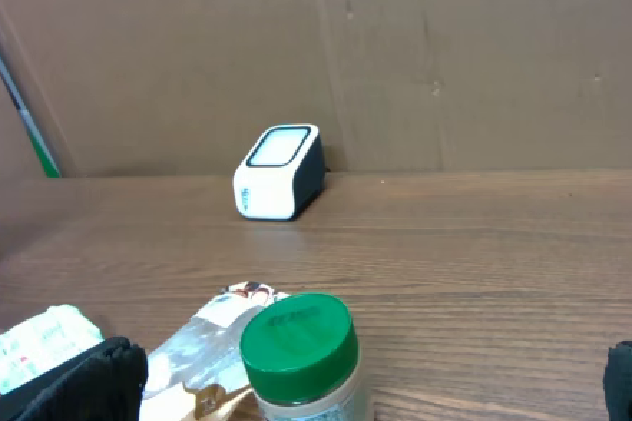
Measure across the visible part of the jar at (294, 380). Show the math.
Real size ≈ 5.9 cm
Endpoints: (256, 391), (361, 363)
Apparent size = √((361 − 256)² + (391 − 363)²) = 109 px
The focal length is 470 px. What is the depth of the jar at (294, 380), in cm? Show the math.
Depth = focal length × real size ÷ apparent size = 470 × 5.9 ÷ 109 = 25.4 cm
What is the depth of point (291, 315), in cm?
27.9
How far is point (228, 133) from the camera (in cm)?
75.6
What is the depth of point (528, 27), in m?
0.538
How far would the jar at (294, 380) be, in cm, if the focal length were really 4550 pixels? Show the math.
Depth = focal length × real size ÷ apparent size = 4550 × 5.9 ÷ 109 = 246.3 cm
